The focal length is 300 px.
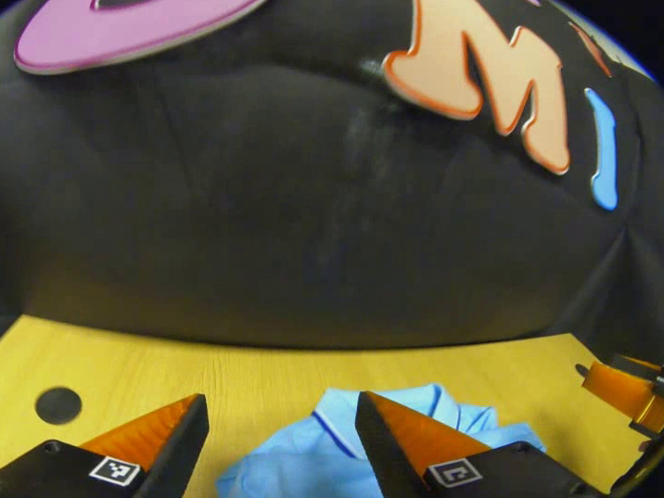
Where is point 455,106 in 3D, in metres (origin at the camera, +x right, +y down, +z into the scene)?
(0.115, -0.147, 0.222)

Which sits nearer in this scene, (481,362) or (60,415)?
(60,415)

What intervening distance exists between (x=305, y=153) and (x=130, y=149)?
0.136 m

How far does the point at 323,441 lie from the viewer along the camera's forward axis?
0.211 m

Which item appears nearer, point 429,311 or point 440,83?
point 440,83

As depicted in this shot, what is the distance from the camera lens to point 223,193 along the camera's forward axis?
0.215m

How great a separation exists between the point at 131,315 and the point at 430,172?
328 mm

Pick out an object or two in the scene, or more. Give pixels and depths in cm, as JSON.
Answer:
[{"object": "yellow wooden table", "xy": [269, 374], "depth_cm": 28.7}]

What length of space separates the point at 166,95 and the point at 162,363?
0.960 ft

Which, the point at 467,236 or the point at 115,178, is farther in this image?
the point at 467,236

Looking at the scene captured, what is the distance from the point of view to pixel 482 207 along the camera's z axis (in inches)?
11.01

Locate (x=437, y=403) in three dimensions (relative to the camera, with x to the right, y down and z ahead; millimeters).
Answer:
(124, 187, 271)

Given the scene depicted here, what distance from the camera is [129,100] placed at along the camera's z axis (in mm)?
158

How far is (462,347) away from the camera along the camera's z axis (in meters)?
0.410

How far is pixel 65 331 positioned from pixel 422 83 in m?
0.482

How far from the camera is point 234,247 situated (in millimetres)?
239

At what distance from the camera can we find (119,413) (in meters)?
0.176

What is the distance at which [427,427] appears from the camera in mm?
97
